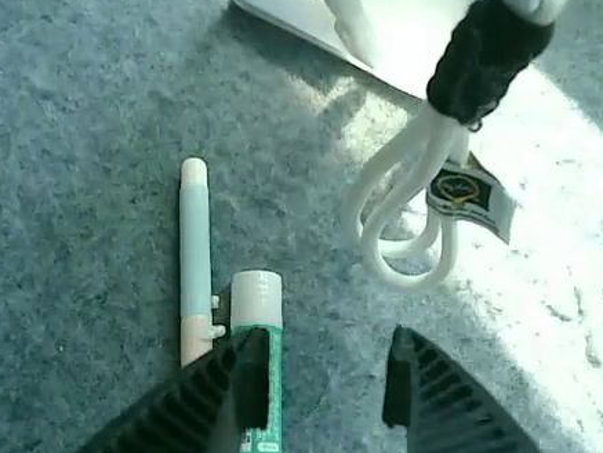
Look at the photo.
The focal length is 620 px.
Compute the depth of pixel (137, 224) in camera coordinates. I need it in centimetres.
25.7 cm

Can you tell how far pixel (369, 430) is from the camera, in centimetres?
23.5 cm

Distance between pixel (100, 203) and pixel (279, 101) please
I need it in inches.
3.7 in

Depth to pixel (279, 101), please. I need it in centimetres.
29.0 cm

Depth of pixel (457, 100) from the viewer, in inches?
5.6 in

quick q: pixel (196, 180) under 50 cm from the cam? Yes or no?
yes

